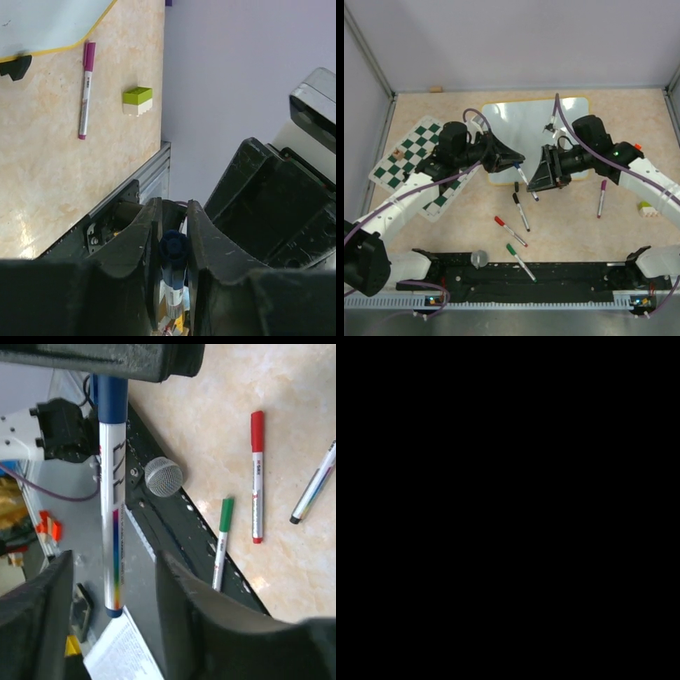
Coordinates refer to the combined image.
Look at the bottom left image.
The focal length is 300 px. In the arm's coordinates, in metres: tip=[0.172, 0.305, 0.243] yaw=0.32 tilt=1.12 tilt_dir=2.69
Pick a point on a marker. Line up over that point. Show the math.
Marker: pixel (112, 484)
Going straight down, the gripper lands at: (325, 510)
Offset right in the picture ≈ 0.018 m, after correcting for the viewing angle (in raw pixels, the point is left of the landing spot)
Offset up in the picture ≈ 0.037 m
Picture right, in the arm's axes = (cos(yaw), sin(yaw)) = (cos(0.32), sin(0.32)) = (0.949, 0.315)
Picture up, in the arm's axes = (-sin(yaw), cos(yaw)) = (-0.315, 0.949)
Move = offset right × picture right + offset up × picture up = 0.018 × (0.949, 0.315) + 0.037 × (-0.315, 0.949) = (0.005, 0.041) m
Goal = tip + move = (0.172, 0.305) + (0.005, 0.041) = (0.177, 0.346) m
Length of the move = √(0.005² + 0.041²) = 0.041 m
Lined up before moving (within 0.02 m)? 0.041 ≥ 0.02, so no
